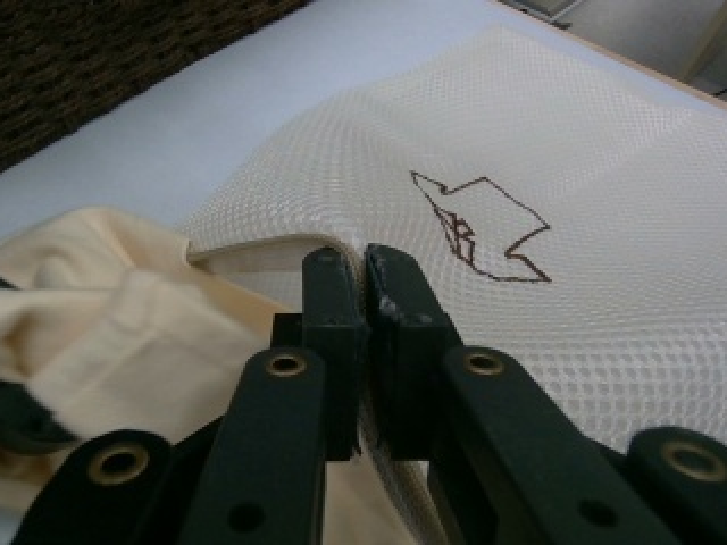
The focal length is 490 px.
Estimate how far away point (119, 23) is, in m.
0.30
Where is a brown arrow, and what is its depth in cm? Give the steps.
Pixel: (480, 223)
Opposite edges: (411, 176), (531, 259)
Span in pixels = √((531 − 411)² + (259 − 176)²) = 146 px
Actual span ≈ 7.9 cm
Depth = focal length × actual span / span in pixels = 490 × 7.9 / 146 = 26.5 cm
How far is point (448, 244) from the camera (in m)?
0.25
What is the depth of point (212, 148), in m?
0.31
